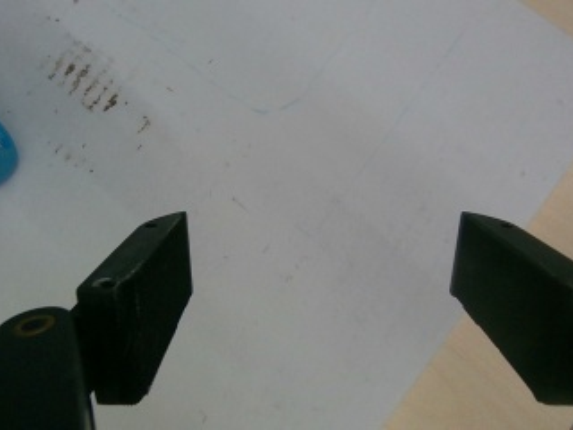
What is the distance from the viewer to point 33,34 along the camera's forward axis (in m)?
0.315

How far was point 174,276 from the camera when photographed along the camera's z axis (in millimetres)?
92

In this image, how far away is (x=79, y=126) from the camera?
306 millimetres

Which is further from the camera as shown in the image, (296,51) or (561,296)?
(296,51)

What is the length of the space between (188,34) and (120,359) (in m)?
0.301

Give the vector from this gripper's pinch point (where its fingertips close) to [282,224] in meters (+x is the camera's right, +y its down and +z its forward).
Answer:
(-0.012, 0.001, 0.181)

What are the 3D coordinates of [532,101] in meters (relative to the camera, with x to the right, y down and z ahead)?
(0.192, -0.089, 0.302)

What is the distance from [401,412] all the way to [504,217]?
16.4cm

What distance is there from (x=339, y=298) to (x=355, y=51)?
0.634 feet

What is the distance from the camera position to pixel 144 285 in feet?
0.246

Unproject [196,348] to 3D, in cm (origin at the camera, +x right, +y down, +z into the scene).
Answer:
(-6.6, 9.8, 28.5)

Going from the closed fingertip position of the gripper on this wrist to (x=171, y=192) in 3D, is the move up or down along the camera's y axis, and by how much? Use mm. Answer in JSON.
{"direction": "up", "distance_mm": 24}

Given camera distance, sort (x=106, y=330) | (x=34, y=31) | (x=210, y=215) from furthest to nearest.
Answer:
(x=34, y=31) → (x=210, y=215) → (x=106, y=330)

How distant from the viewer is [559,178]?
11.64 inches

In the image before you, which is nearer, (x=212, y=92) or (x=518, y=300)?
(x=518, y=300)

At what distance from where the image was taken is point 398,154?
298mm

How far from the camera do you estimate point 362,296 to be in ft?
0.939

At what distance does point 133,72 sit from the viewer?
1.016ft

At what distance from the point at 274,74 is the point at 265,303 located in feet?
0.583

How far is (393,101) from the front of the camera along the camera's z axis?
0.303 metres

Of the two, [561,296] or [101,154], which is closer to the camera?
[561,296]

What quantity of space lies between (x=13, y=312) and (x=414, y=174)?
0.321 m

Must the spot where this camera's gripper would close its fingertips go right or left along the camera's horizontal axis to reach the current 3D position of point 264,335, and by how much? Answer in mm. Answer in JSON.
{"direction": "left", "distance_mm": 25}

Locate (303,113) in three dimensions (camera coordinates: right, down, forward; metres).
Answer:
(0.013, -0.079, 0.303)

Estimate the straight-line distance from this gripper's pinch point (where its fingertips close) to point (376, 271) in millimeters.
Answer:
189

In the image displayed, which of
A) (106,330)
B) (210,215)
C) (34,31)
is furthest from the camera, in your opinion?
(34,31)

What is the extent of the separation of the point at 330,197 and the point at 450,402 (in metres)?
0.176
